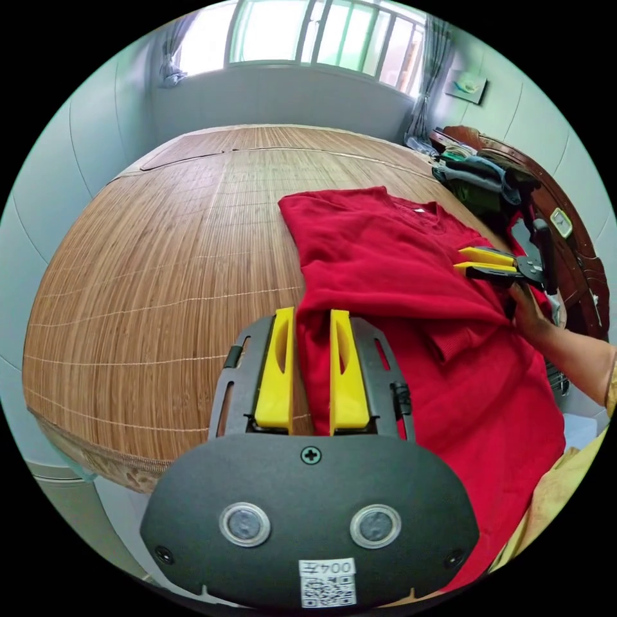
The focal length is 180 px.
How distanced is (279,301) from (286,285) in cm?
2.7

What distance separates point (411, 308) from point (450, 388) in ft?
0.40

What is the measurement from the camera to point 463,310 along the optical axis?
20.2 cm

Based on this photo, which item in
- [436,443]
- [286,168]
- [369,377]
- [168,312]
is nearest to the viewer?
[369,377]

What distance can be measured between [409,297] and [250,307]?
19.2 centimetres

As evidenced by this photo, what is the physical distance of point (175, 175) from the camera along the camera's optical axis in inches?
14.48

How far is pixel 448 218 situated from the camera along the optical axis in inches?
16.75

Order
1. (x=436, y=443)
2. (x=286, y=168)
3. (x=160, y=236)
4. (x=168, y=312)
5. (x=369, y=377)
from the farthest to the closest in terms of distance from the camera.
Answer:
1. (x=286, y=168)
2. (x=160, y=236)
3. (x=168, y=312)
4. (x=436, y=443)
5. (x=369, y=377)

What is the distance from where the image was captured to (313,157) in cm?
48.9

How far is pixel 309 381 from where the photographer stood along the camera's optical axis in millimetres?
173

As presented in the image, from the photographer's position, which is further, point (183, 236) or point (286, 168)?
point (286, 168)

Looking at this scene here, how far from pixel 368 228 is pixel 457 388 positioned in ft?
0.93

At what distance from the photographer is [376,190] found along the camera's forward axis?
0.37 m

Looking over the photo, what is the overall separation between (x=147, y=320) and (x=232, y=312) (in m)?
0.12

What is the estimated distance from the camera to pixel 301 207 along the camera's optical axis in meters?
0.27

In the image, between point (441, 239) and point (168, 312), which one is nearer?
point (168, 312)

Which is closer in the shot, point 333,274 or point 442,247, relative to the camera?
point 333,274

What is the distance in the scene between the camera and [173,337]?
174 mm

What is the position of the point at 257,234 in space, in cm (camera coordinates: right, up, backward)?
(-8.5, 12.8, -26.8)

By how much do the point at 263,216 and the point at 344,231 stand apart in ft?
0.49

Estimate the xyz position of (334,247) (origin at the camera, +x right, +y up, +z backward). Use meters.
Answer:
(0.033, 0.092, -0.241)

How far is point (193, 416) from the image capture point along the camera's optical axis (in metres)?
0.14

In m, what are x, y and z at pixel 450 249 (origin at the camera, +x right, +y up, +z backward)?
(0.310, 0.145, -0.317)
